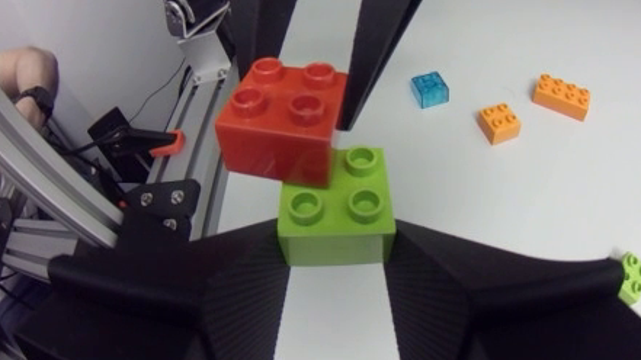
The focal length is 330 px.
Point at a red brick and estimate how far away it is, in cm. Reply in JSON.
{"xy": [282, 122], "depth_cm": 8.8}
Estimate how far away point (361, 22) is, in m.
0.10
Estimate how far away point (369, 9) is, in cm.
9.4
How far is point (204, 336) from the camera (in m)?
0.04
